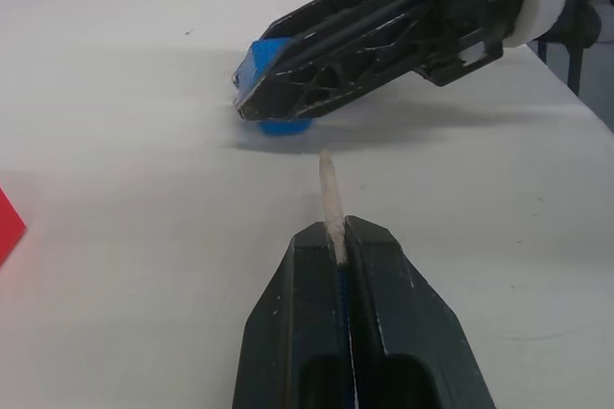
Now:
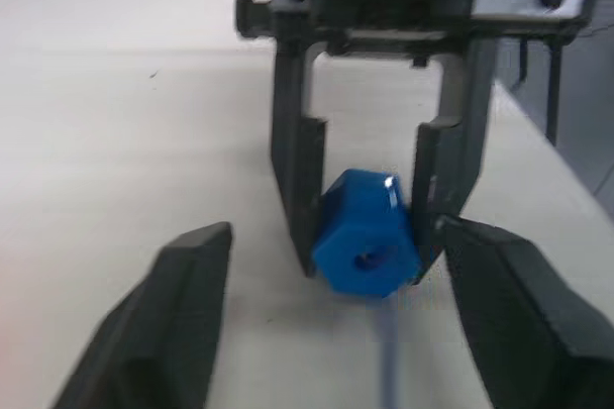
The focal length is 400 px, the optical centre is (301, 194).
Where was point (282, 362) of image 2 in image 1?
hidden
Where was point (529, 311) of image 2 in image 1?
on the gripper
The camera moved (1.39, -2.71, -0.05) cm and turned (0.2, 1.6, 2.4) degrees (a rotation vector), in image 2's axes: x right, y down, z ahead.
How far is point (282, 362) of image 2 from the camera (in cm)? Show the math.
Same point in image 1: hidden, so can't triangulate
Estimated depth ≈ 11.2 cm
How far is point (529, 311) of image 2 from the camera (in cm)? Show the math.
Same point in image 1: it moves with the camera, so can't triangulate
Estimated depth ≈ 6.1 cm
